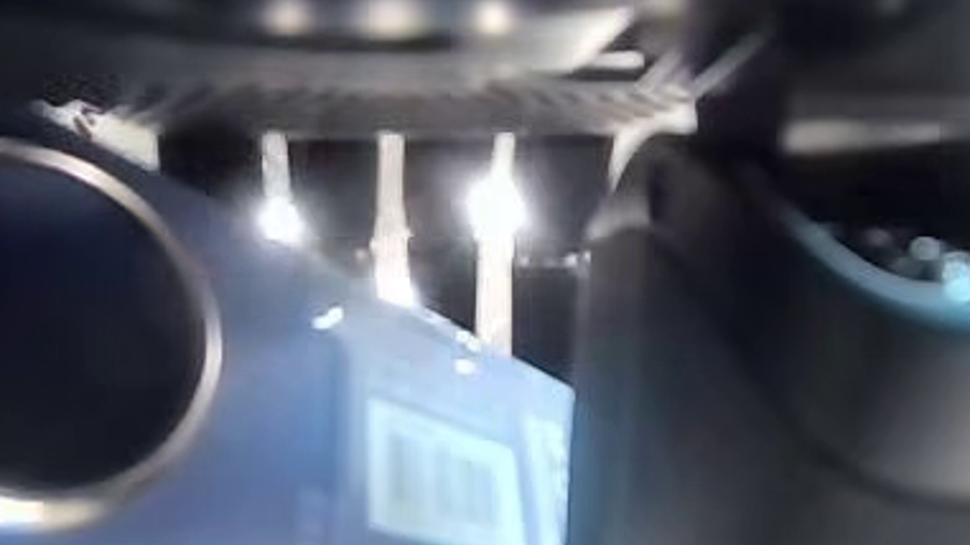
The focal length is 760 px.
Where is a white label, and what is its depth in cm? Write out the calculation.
Pixel: (446, 490)
Opposite edges: (432, 543), (458, 432)
Span in pixels = sqrt((458 - 432)^2 + (543 - 432)^2) = 114 px
True span ≈ 1.3 cm
Distance from the camera = focal length * true span / span in pixels = 760 * 1.3 / 114 = 8.7 cm
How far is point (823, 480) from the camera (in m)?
0.05
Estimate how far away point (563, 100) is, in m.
0.07
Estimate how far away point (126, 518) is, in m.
0.06
